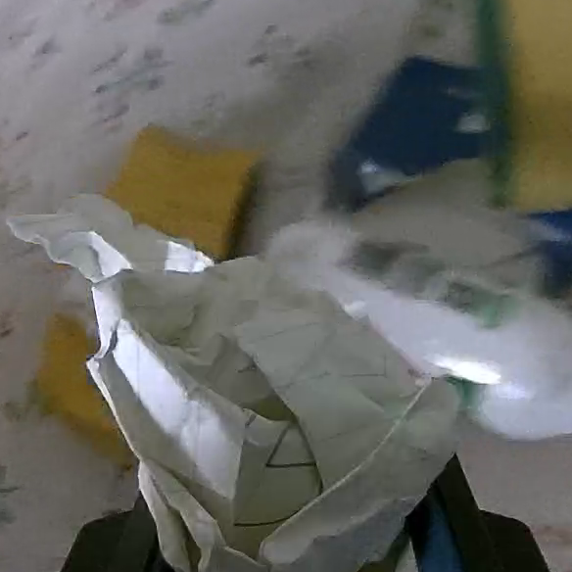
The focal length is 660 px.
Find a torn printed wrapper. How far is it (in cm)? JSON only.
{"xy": [286, 443], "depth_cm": 9.4}
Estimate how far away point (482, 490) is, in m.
0.185
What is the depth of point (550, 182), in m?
0.172
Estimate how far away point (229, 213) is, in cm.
24.6
